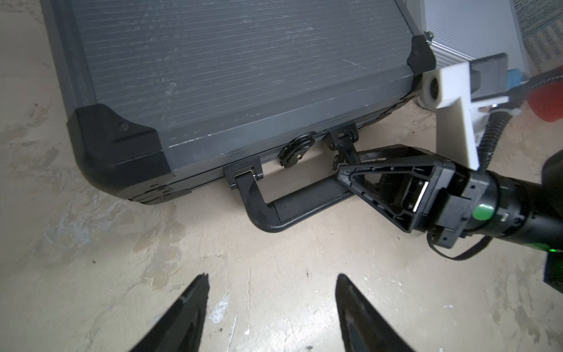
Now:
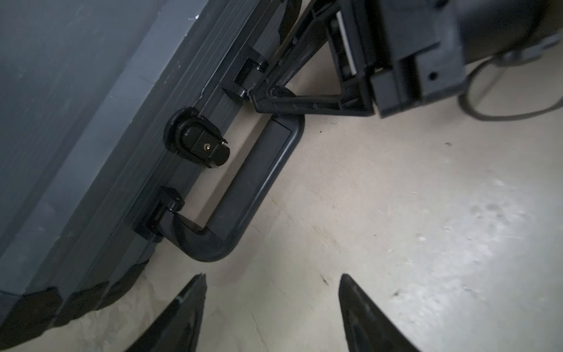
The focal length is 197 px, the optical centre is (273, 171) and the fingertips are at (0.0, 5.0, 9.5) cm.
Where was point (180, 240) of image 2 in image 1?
[247, 200]
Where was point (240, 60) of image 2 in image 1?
[348, 128]
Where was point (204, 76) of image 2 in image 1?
[333, 123]
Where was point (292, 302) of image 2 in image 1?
[281, 276]
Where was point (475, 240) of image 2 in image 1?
[387, 292]
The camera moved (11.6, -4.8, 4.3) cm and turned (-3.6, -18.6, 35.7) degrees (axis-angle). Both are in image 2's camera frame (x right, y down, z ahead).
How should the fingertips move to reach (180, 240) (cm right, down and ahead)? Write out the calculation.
In image 1: (247, 200)
Lens distortion: small
Corrected for the turn = (247, 200) rotated by (3.6, 18.6, -35.7) degrees = (326, 179)
Shift in x = 326 - 180 = 146 px
Pixels from centre = 326 - 273 = 53 px
Depth = (focal length * move right - pixels from centre * move ahead) / shift = (197 * 11.6 - 53 * 4.3) / 146 = (2285.2 - 227.9) / 146 = 2057.3 / 146 = 14.1 cm
Right of the camera ~ -6.7 cm
Down from the camera ~ 4.6 cm
Offset = (right, down, depth) - fingertips = (-6.7, 4.6, 14.1) - (0.0, 5.0, 9.5) = (-6.7, -0.4, 4.6) cm
Would the fingertips close on that exact spot? no
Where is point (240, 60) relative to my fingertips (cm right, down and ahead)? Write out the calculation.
In image 1: (348, 128)
Lens distortion: small
Corrected for the turn = (348, 128) rotated by (3.6, 18.6, -35.7) degrees = (377, 42)
Shift in x = 377 - 240 = 137 px
Pixels from centre = 377 - 273 = 104 px
Depth = (focal length * move right - pixels from centre * move ahead) / shift = (197 * 11.6 - 104 * 4.3) / 137 = (2285.2 - 447.2) / 137 = 1838 / 137 = 13.4 cm
Right of the camera ~ -2.2 cm
Down from the camera ~ -7.0 cm
Offset = (right, down, depth) - fingertips = (-2.2, -7.0, 13.4) - (0.0, 5.0, 9.5) = (-2.2, -12.0, 3.9) cm
Would the fingertips close on that exact spot? no
